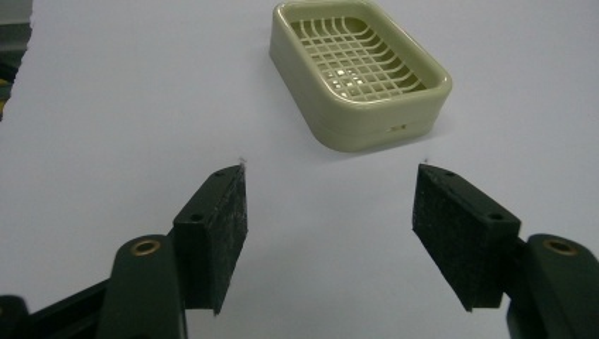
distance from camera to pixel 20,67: 0.198 m
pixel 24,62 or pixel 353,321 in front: Pixel 353,321
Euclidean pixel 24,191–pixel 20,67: 0.108 m
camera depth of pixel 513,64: 0.266 m
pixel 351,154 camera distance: 0.179 m
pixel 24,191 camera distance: 0.143 m
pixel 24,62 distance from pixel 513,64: 0.374 m
